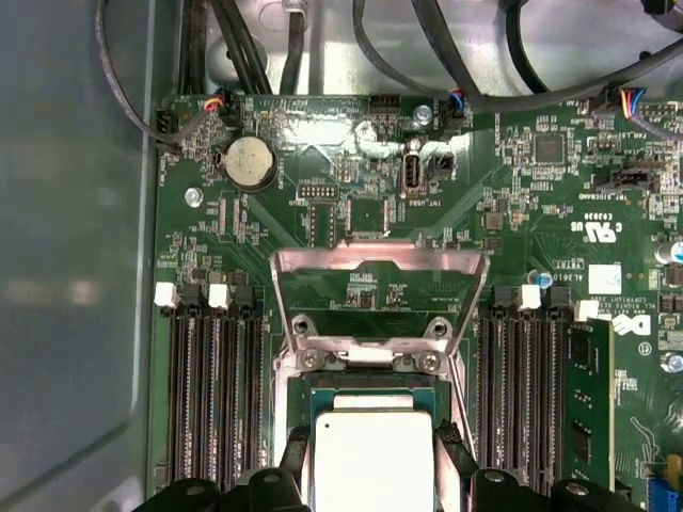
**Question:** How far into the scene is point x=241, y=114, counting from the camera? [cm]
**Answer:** Point x=241, y=114 sits about 17.7 centimetres away.

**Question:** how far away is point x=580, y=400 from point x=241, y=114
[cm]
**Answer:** 17.3 centimetres

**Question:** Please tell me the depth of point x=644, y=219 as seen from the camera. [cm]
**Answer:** The camera is 17.0 centimetres from point x=644, y=219.

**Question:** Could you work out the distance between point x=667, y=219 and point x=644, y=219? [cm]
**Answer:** Close to 0.9 centimetres.

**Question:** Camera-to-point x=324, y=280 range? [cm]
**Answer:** That's 17.3 centimetres.

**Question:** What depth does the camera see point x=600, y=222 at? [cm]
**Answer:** About 17.1 centimetres.

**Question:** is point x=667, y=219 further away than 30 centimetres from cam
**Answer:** No

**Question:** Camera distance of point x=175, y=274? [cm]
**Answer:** The camera is 17.5 centimetres from point x=175, y=274.

